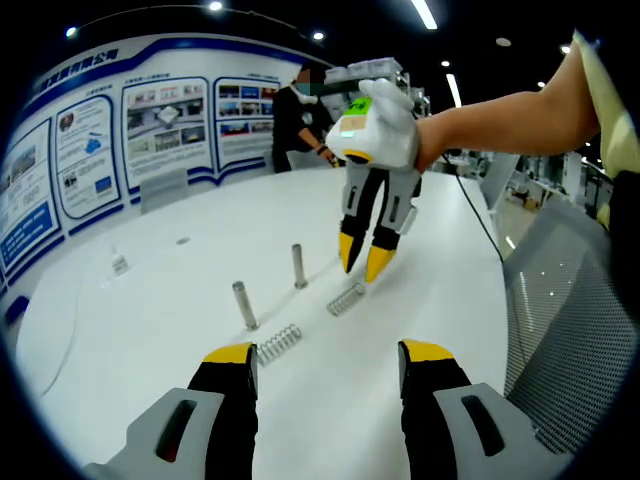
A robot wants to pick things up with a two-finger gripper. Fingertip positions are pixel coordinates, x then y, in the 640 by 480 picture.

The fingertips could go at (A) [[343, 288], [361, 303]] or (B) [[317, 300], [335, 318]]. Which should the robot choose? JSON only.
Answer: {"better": "A", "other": "slips"}

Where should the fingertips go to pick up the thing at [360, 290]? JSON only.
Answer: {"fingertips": [[330, 288], [366, 309]]}

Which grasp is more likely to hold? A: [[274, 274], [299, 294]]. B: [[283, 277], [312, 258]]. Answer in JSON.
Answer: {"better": "B", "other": "misses"}

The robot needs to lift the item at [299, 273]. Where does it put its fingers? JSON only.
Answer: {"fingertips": [[285, 272], [310, 263]]}

